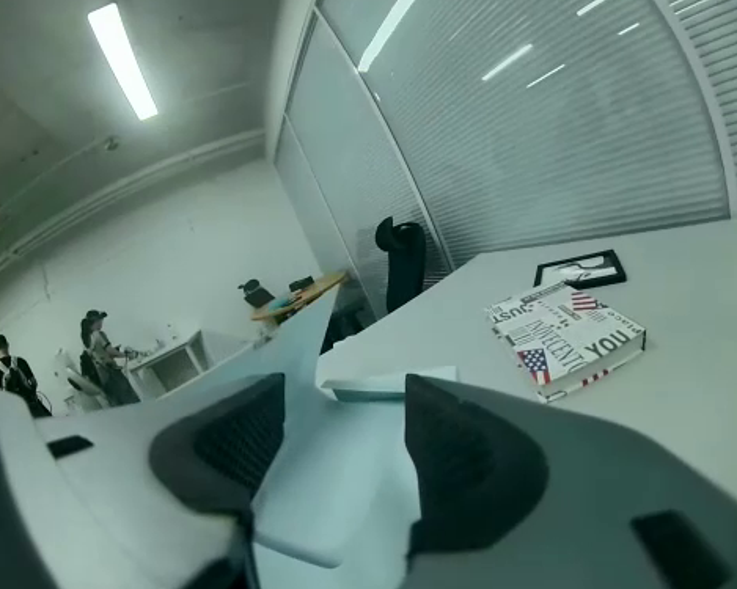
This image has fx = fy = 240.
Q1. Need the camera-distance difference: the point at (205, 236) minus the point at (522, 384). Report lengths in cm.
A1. 222.7 centimeters.

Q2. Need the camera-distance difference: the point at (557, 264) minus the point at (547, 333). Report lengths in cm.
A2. 21.3 centimeters.

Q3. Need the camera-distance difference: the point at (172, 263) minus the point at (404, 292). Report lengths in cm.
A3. 125.6 centimeters.

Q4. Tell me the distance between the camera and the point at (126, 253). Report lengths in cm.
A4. 210.5 centimeters.

